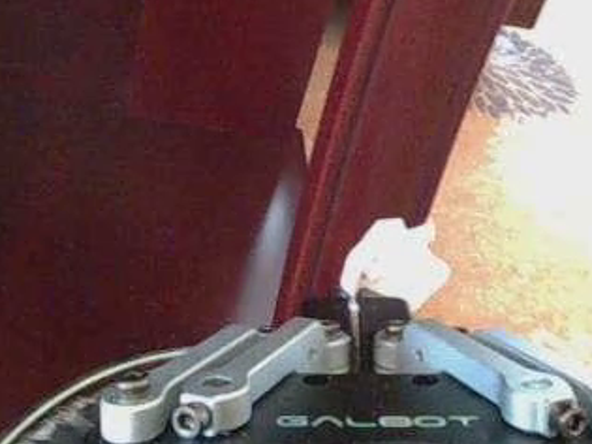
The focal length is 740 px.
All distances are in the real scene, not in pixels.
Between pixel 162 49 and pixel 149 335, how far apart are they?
11.74 inches

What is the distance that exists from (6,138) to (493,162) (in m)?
0.612

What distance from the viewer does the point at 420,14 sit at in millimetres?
330

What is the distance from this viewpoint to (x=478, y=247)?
85.4 cm

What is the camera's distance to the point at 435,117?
364mm

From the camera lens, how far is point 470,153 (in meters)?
0.989

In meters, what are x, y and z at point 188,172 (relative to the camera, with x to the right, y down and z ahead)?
(-0.106, -0.051, 0.736)

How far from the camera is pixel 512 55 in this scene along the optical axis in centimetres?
124.5

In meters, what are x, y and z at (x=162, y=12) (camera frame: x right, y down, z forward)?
(-0.130, -0.205, 0.703)

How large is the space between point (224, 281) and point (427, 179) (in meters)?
0.296

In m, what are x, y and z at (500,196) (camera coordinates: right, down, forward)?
(0.262, -0.033, 0.934)

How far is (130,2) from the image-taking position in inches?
27.37

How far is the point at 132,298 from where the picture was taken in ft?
1.996

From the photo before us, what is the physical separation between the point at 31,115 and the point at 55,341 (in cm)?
27.4

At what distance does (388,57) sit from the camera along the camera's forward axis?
0.345 meters

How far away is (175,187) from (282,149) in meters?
0.138

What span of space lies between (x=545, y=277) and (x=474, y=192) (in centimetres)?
14.3

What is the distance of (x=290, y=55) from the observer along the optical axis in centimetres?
74.2
